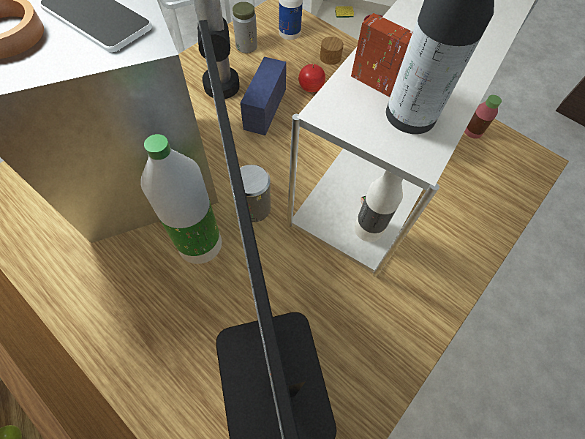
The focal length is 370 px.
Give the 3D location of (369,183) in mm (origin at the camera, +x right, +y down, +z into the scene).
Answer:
(171, -80, 820)

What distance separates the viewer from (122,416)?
60.2 cm

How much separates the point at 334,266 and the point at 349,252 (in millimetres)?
41

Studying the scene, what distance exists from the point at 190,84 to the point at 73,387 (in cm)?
73.6

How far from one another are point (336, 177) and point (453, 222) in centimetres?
26.8

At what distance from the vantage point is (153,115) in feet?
1.775

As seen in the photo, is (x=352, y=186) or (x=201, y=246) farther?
(x=352, y=186)

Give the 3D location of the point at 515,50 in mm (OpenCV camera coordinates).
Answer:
(1349, -1018, 2235)

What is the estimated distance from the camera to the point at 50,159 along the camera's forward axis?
0.535 meters

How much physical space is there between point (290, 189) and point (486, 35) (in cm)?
40.7

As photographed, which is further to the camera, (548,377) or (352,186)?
(548,377)

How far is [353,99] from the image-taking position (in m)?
0.522

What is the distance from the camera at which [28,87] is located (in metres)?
0.439

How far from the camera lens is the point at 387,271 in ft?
2.421

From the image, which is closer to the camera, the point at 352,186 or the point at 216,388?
the point at 216,388

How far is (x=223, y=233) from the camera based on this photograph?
765 mm

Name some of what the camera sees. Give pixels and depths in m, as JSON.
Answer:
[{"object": "bottle", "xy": [180, 200], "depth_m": 0.530}, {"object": "cylinder", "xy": [331, 50], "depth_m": 0.984}, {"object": "phone", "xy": [100, 20], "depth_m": 0.490}, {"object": "can", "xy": [257, 191], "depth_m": 0.687}]

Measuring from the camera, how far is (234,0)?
237.4cm
